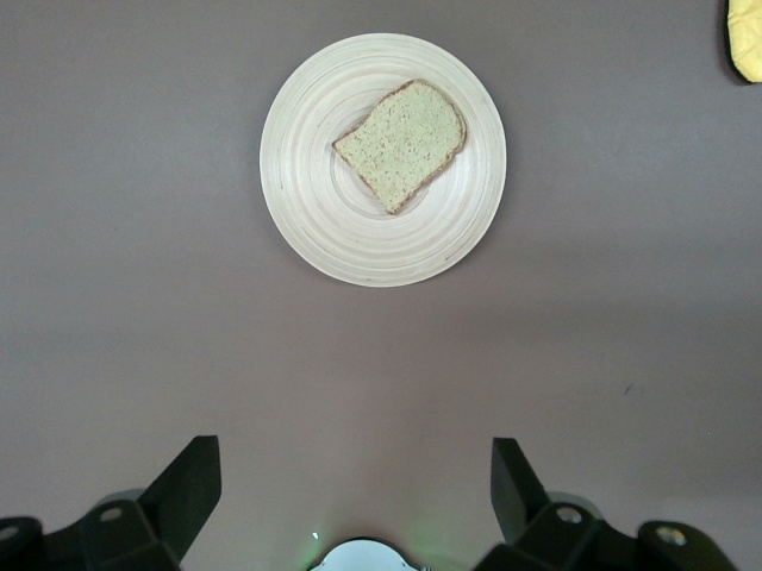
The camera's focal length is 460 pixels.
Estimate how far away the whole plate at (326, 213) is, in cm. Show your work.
Real size ≈ 30.2 cm
Edge pixels: (382, 33), (382, 286)
Apparent size = 286 − 33 = 253 px
Distance from the camera = focal length × real size ÷ apparent size = 460 × 30.2 ÷ 253 = 54.9 cm
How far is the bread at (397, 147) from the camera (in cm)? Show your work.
Real size ≈ 14.2 cm
Edge pixels: (362, 180), (450, 101)
Apparent size = √((450 − 362)² + (180 − 101)²) = 118 px
Distance from the camera = focal length × real size ÷ apparent size = 460 × 14.2 ÷ 118 = 55.4 cm
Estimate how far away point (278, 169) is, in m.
0.58
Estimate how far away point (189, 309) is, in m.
0.65
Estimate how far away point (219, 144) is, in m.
0.61
